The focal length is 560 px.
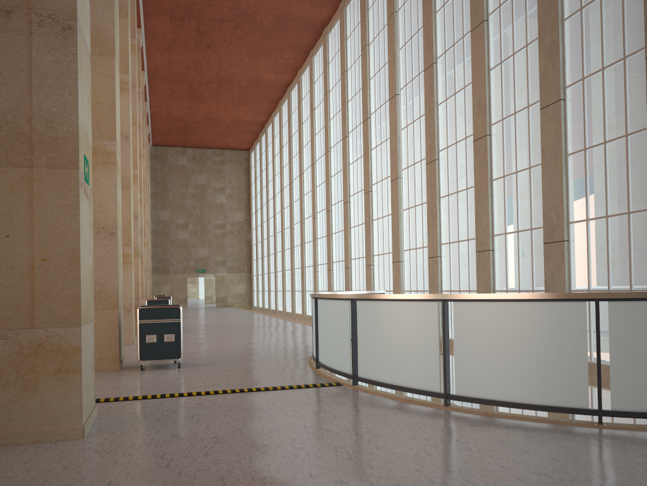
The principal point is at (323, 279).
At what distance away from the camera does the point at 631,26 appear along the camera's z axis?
1193 centimetres

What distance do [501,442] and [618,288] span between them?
735 centimetres

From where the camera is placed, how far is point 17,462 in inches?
248

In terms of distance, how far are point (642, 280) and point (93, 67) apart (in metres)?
13.5

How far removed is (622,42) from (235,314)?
33901 mm

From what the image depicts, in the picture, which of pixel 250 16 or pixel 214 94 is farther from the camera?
pixel 214 94

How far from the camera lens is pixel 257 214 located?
58.2m

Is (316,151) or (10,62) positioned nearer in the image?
(10,62)

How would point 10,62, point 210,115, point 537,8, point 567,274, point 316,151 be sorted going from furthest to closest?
point 210,115 → point 316,151 → point 537,8 → point 567,274 → point 10,62

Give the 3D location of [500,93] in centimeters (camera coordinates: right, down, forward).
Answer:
(524, -548, 1653)

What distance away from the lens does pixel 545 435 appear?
22.9 ft

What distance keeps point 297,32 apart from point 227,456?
3222 centimetres

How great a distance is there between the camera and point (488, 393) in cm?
825

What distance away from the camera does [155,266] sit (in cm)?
5929

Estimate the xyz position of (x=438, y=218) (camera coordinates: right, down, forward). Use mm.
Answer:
(4155, -2197, 20147)

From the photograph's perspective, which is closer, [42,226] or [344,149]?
[42,226]

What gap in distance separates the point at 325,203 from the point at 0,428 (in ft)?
93.0

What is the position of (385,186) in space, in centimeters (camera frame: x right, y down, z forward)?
(279, -418, 2508)

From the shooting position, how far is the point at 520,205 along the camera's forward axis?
618 inches

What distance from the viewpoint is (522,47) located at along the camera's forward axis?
1552 centimetres

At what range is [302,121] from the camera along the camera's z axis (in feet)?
129

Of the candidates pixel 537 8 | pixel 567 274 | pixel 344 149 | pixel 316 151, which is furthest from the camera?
pixel 316 151

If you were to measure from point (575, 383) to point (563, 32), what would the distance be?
399 inches
